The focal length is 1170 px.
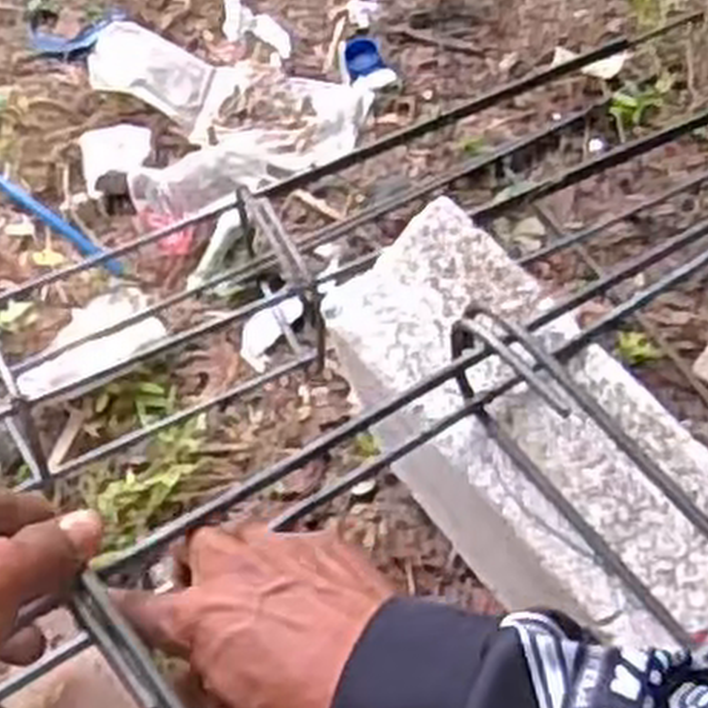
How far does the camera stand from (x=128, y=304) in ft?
2.748

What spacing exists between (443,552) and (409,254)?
0.218 meters

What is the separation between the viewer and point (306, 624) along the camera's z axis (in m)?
0.422

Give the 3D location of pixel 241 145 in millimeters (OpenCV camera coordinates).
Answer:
(-89, -165, 910)

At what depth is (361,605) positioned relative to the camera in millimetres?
427

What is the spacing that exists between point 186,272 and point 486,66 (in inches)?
12.07

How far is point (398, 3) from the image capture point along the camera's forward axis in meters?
0.982

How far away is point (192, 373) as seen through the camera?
2.724 feet

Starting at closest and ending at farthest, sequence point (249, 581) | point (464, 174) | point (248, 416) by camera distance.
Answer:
point (249, 581)
point (248, 416)
point (464, 174)

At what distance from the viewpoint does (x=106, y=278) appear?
0.856 m

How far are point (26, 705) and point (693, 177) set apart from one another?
60.4 cm

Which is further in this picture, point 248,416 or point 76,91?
point 76,91

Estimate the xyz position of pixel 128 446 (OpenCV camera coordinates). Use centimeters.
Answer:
(-15.1, 6.0, 78.7)

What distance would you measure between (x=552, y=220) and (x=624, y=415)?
321mm

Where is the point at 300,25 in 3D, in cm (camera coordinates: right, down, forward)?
(-4.6, -28.3, 98.4)

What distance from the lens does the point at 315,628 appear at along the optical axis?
420 millimetres

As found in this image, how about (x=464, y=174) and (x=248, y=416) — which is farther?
(x=464, y=174)

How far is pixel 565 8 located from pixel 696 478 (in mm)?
541

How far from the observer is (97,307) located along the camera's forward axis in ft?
2.761

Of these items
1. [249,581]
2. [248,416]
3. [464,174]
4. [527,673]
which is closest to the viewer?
[527,673]

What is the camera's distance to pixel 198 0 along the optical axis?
99.8cm

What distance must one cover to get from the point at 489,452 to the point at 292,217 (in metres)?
0.350
